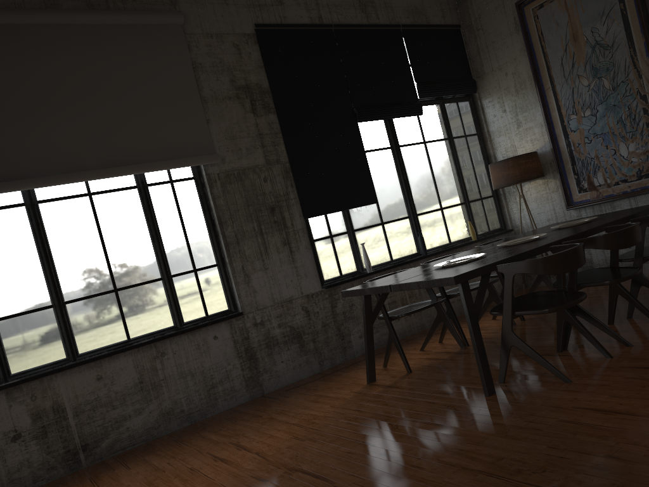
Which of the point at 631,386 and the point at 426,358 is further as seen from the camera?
the point at 426,358

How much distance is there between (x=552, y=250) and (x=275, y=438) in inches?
115

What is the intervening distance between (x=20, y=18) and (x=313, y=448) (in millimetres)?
4899

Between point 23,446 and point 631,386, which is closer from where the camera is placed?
point 631,386

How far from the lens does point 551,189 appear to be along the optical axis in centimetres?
846

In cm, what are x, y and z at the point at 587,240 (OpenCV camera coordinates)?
(228, -19, 487)

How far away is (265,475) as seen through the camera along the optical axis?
4.05 meters

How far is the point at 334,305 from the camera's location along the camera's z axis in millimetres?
7184

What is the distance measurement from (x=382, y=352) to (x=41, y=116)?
15.3 ft

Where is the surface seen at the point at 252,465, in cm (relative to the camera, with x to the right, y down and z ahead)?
(-55, 157, 433)

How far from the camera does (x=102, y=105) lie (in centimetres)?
590

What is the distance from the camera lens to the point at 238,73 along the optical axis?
22.4 feet

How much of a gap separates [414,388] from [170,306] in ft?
9.11

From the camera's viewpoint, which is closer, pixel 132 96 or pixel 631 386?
pixel 631 386

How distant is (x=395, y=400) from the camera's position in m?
5.02

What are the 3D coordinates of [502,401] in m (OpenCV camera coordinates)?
(1.36, 1.07, 4.30)

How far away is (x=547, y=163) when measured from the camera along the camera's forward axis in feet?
27.6

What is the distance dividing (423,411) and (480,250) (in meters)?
2.52

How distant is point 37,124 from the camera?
218 inches

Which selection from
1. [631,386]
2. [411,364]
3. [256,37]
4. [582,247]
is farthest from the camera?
[256,37]

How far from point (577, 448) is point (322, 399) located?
9.46 ft

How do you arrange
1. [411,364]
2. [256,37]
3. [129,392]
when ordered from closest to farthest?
[129,392]
[411,364]
[256,37]

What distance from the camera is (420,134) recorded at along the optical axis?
8.48 meters
